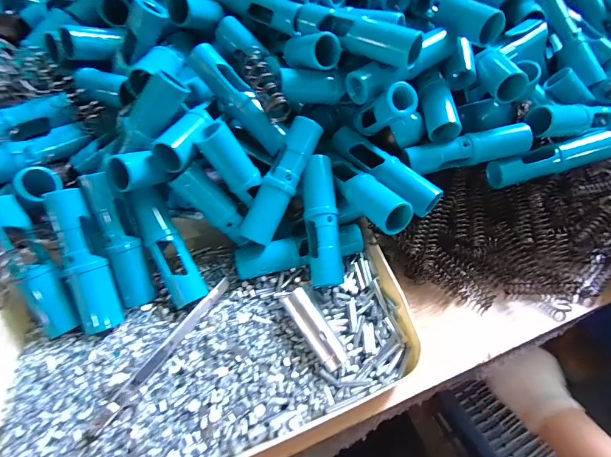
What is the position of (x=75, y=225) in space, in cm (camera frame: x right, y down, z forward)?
(-18.7, -0.2, 27.9)

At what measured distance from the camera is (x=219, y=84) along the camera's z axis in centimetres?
32.4

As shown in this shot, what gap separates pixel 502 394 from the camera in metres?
0.43

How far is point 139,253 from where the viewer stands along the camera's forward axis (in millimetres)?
307

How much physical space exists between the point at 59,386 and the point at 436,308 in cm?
33.4

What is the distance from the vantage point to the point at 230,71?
33.0 cm

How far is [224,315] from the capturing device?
30.3cm

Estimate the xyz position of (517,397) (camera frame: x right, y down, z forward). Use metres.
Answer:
(0.259, 0.206, 0.419)

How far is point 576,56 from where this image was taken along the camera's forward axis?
0.41 meters

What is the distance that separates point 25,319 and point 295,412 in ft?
0.82

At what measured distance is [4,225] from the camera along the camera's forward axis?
269 millimetres

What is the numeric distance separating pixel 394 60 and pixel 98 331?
0.34 m

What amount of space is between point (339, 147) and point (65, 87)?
0.27 meters

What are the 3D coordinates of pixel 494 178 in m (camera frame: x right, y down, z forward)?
(0.194, -0.052, 0.353)

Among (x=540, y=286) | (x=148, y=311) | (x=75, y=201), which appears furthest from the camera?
(x=540, y=286)

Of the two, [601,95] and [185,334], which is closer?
[185,334]

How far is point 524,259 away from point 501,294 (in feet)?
0.14

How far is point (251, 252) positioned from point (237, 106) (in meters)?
0.14

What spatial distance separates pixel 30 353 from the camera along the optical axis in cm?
28.6

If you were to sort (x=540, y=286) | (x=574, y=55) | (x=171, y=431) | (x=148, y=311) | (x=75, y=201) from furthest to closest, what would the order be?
(x=574, y=55)
(x=540, y=286)
(x=148, y=311)
(x=75, y=201)
(x=171, y=431)

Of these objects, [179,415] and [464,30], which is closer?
[179,415]

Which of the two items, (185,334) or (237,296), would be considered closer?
(185,334)

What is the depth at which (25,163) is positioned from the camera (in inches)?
11.94
